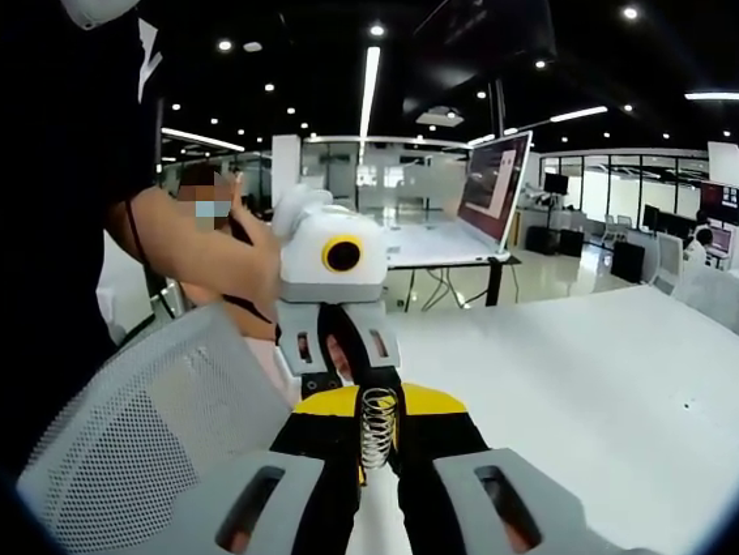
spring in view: yes
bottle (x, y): no bottle in this image
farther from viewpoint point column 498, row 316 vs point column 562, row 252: point column 562, row 252
